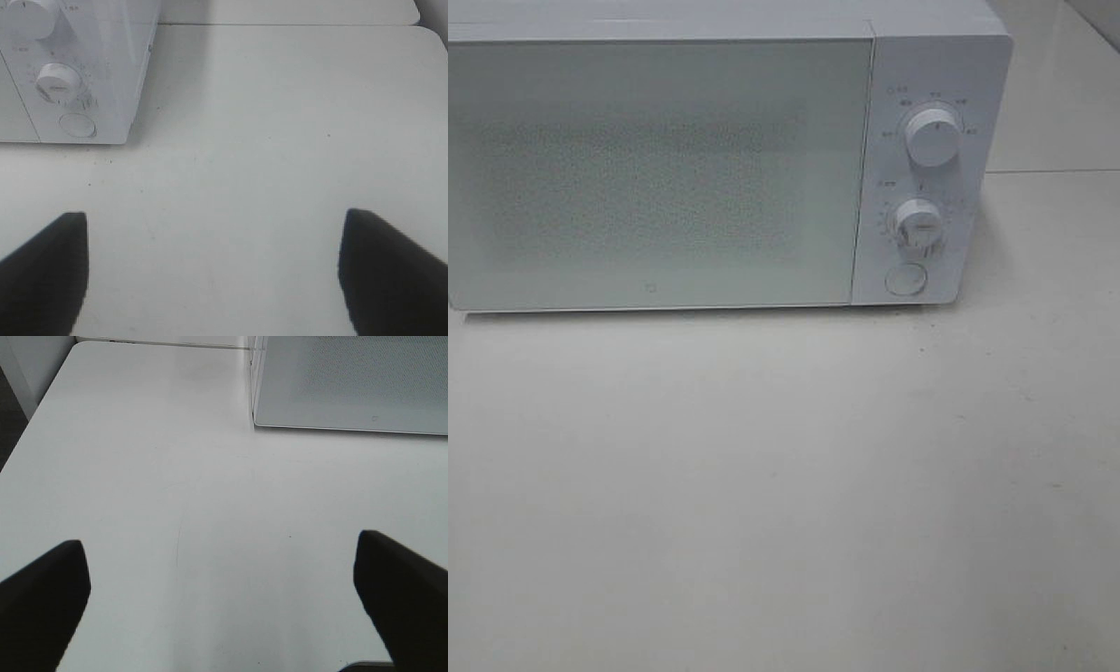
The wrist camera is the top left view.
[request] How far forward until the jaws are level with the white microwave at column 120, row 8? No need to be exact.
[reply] Still 35 cm.
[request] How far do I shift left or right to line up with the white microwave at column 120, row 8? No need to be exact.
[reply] 8 cm to the left to line up with the white microwave at column 120, row 8.
